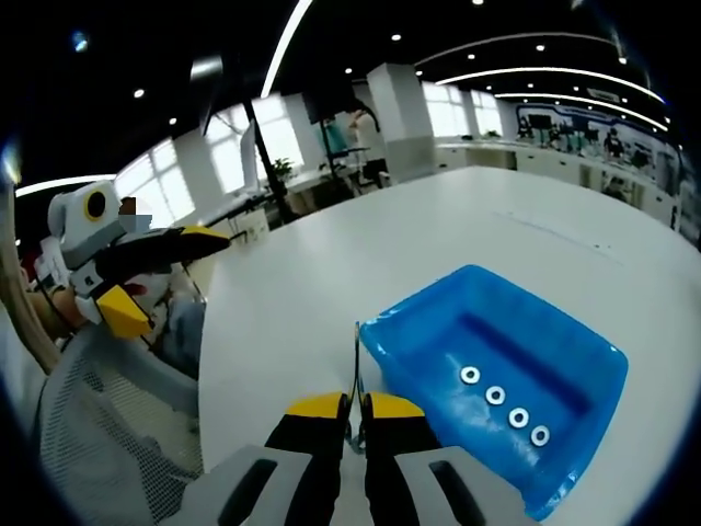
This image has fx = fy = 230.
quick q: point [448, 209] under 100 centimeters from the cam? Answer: Yep
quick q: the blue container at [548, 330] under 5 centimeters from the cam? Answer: Nope
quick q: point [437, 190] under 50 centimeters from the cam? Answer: Nope
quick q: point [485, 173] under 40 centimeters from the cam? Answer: Nope
